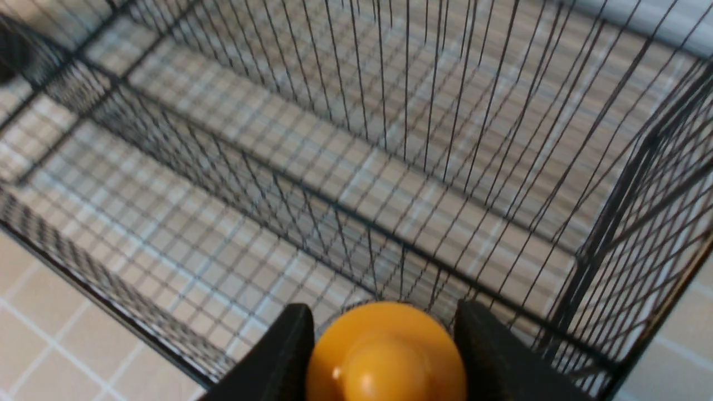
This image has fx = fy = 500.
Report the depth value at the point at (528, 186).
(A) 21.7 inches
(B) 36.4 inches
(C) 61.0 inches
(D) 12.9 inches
D
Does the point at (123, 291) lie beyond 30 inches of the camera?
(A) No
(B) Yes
A
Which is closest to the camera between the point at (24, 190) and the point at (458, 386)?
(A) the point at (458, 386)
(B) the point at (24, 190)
A
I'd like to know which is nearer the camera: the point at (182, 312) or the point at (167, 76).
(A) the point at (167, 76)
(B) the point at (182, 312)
B
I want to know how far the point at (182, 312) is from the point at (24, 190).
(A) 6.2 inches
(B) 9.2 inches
A
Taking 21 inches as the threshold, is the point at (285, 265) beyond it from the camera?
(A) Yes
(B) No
B
